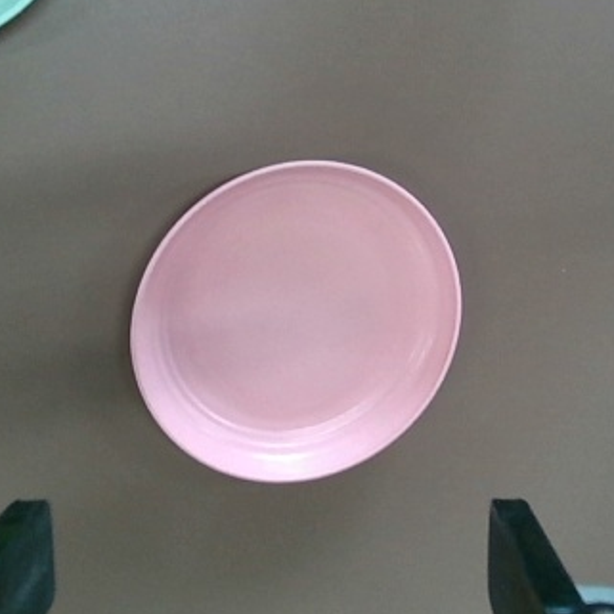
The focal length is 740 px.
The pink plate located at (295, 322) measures 7.7 inches across.
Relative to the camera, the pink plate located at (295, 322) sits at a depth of 17.8 inches.
